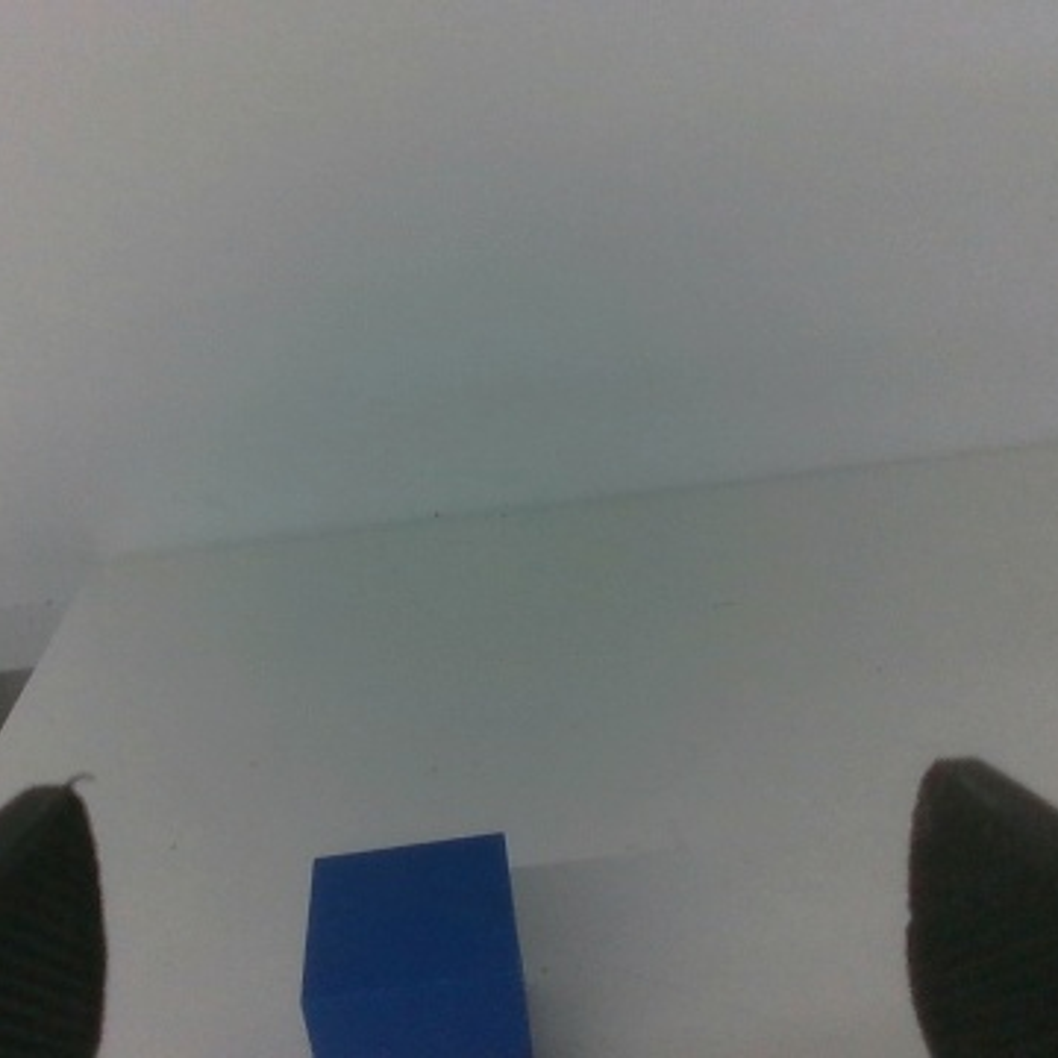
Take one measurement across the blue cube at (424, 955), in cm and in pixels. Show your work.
True span ≈ 5.1 cm
Opposite edges: (303, 971), (519, 944)
Span in the image = √((519 - 303)² + (971 - 944)²) = 218 px
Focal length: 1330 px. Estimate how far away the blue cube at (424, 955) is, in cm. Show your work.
Distance = focal length × true span / span in the image = 1330 × 5.1 / 218 = 31.1 cm
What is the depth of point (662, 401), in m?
0.623
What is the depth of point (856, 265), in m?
0.594
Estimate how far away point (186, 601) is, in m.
0.613
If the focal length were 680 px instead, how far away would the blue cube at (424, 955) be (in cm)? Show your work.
Distance = focal length × true span / span in the image = 680 × 5.1 / 218 = 15.9 cm
